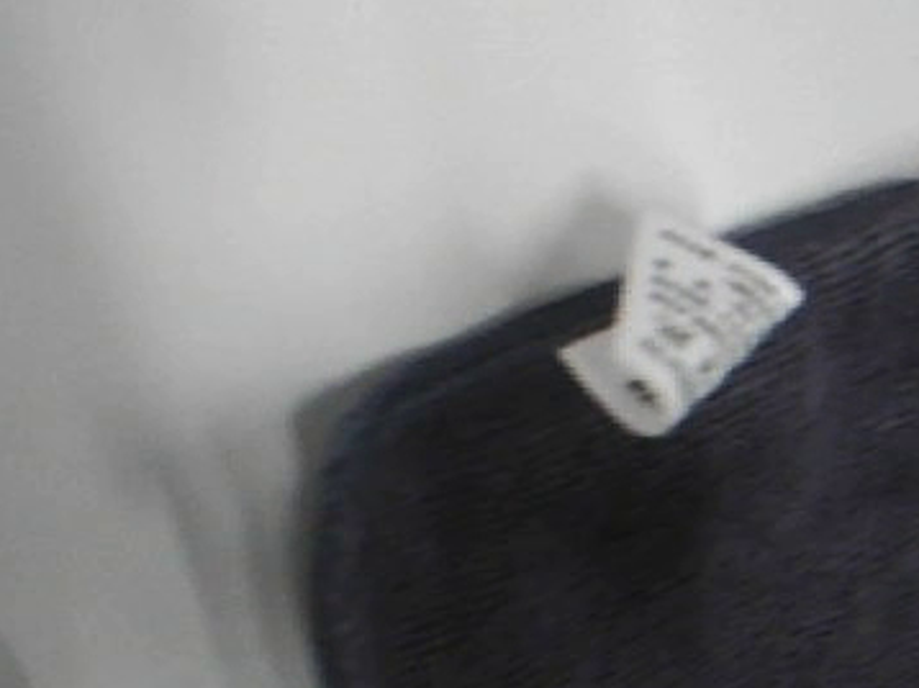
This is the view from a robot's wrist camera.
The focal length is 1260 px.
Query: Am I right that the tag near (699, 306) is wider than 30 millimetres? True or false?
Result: False
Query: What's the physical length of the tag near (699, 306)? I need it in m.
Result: Around 0.023 metres long.
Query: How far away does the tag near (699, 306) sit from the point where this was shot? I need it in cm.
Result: The depth is 13.9 centimetres.
